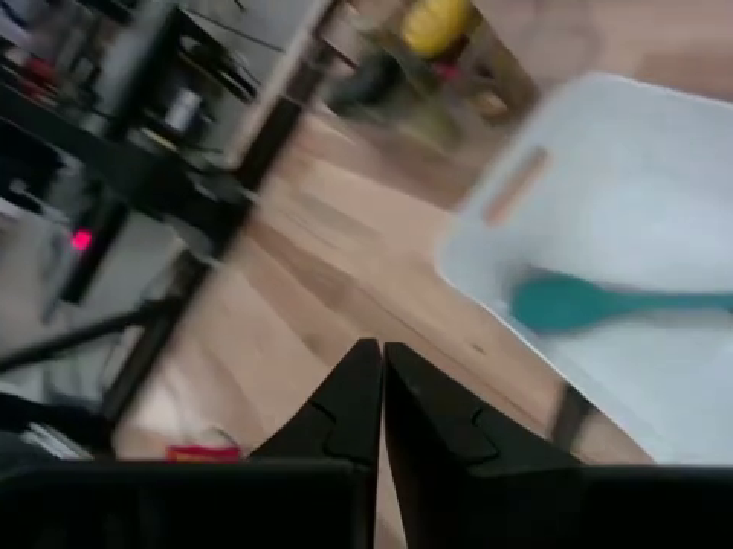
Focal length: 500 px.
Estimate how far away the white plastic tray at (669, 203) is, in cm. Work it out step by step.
True size ≈ 18.5 cm
Opposite edges: (630, 81), (630, 433)
Size in pixels = 433 − 81 = 352 px
Depth = focal length × true size / size in pixels = 500 × 18.5 / 352 = 26.3 cm
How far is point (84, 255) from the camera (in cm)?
107.5
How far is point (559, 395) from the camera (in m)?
0.295
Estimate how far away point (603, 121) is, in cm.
28.6
